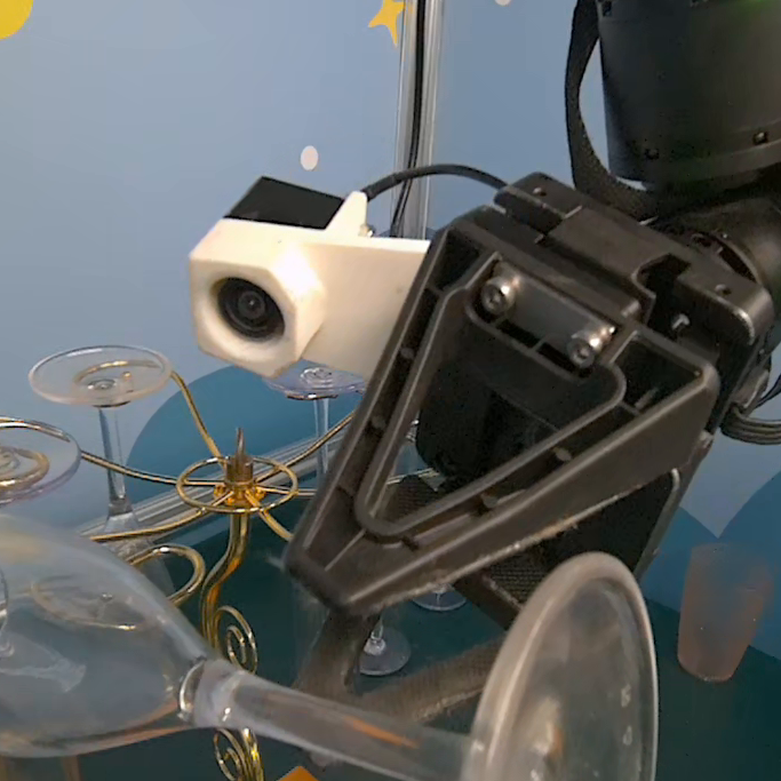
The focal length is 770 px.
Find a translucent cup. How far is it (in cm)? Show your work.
Position in the image: (727, 575)
Edge pixels: (716, 681), (735, 545)
Size in pixels = sqrt((735 - 716)^2 + (681 - 545)^2) = 137 px
Real size ≈ 13.1 cm
Distance from the camera = focal length * real size / size in pixels = 770 * 13.1 / 137 = 73.6 cm
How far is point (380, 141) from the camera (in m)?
0.902
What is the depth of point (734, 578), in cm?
73.5
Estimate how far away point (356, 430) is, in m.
0.161
